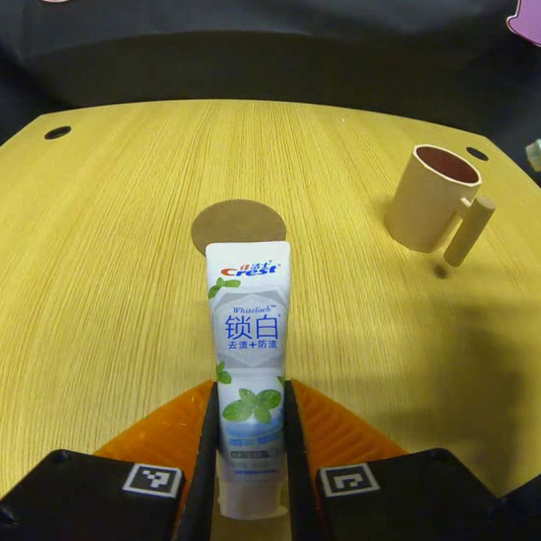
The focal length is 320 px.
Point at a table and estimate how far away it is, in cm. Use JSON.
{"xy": [42, 292], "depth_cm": 23.7}
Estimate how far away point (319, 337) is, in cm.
22.7
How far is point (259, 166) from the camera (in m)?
0.377
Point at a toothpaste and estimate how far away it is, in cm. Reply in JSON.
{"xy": [249, 333], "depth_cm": 12.2}
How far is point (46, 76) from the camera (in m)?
0.436
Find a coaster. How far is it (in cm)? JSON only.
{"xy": [237, 224], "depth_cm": 30.3}
